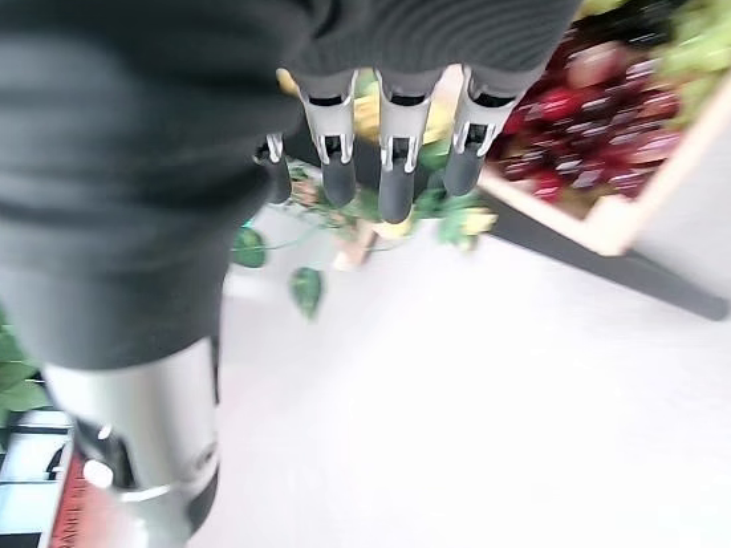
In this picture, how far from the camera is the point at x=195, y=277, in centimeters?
6.5 cm

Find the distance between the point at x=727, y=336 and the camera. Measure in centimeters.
72.5 cm

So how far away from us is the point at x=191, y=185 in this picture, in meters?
0.057 m

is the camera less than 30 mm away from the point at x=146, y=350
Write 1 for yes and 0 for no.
0

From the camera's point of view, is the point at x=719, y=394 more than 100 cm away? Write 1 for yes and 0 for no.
0

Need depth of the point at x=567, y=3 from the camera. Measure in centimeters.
7.4 cm

